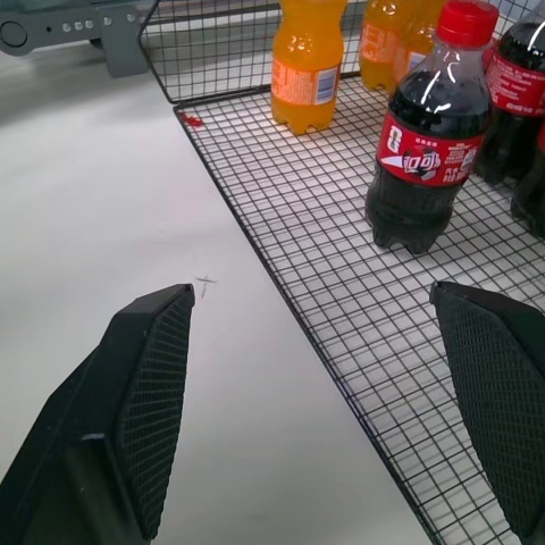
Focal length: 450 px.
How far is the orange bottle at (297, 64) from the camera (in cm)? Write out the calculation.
Real size ~ 5.6 cm
Edges: (273, 63), (339, 68)
Size in pixels = sqrt((339 - 273)**2 + (68 - 63)**2) = 66 px
Depth = focal length * real size / size in pixels = 450 * 5.6 / 66 = 38.2 cm
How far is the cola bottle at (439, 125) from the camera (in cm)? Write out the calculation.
Real size ~ 5.8 cm
Edges: (388, 112), (482, 137)
Size in pixels = sqrt((482 - 388)**2 + (137 - 112)**2) = 97 px
Depth = focal length * real size / size in pixels = 450 * 5.8 / 97 = 26.9 cm
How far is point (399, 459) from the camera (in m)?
0.223
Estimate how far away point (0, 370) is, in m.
0.245
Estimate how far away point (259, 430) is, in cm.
23.0
